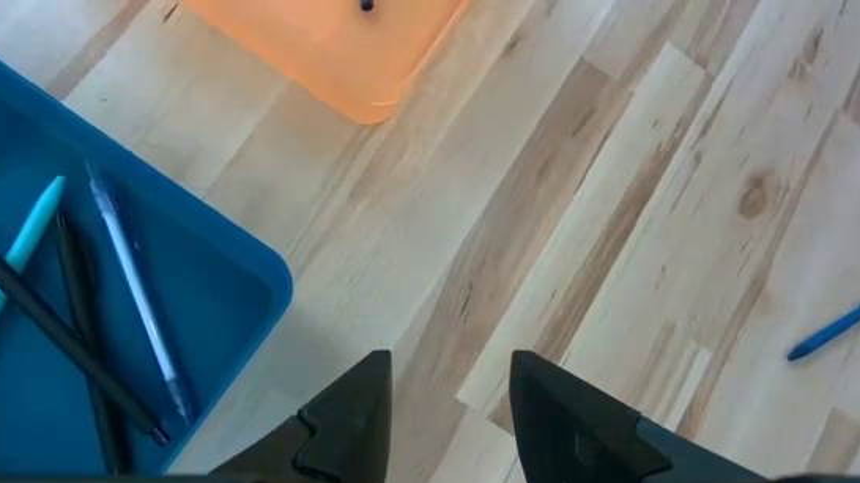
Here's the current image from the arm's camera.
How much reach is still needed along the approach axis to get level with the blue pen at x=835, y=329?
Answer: 8.6 in
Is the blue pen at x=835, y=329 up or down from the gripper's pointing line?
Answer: down
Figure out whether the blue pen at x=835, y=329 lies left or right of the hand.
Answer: right
